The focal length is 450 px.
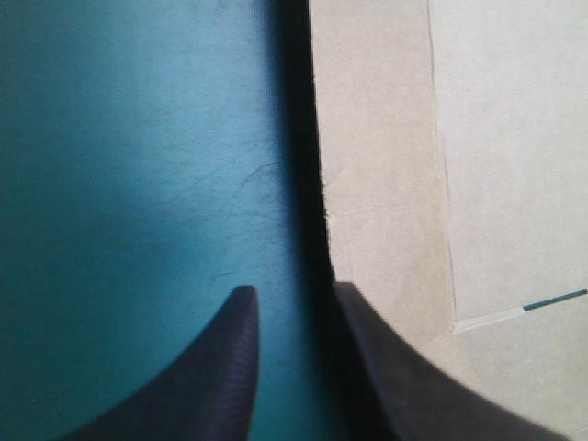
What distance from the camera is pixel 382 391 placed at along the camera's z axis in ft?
0.229

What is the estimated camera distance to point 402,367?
3.04 inches

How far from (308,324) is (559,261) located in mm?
192

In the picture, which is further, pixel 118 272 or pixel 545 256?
pixel 545 256

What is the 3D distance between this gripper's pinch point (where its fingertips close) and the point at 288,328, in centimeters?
14.7

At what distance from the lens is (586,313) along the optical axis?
335mm

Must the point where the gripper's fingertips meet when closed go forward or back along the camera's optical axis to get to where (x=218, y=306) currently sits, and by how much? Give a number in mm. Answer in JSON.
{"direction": "forward", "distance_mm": 128}

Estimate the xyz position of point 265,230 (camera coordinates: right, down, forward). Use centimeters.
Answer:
(-1.4, 1.8, 25.5)

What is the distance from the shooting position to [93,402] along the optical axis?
0.228 meters

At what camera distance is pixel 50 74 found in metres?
0.221

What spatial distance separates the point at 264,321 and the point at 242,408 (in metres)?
0.166

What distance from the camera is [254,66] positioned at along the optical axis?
252mm

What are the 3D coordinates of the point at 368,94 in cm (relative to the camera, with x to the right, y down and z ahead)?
(4.7, -6.3, 27.4)

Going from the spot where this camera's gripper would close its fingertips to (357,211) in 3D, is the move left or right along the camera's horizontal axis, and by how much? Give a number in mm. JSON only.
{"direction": "right", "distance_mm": 39}

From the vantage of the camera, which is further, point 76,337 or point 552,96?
point 552,96

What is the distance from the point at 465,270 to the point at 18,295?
257 millimetres

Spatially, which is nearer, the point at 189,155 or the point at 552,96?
the point at 189,155

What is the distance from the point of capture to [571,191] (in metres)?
0.327

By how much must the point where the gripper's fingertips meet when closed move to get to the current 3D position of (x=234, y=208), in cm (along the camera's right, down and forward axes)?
(-3.2, -2.6, 13.0)

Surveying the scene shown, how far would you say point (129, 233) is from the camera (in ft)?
0.763

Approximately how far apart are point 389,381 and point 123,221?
0.189 metres

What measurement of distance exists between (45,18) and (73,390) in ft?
0.594

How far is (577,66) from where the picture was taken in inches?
12.84

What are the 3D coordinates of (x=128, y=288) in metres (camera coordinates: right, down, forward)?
(-0.083, 0.046, 0.233)

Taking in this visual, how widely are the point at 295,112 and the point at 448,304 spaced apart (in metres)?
0.158
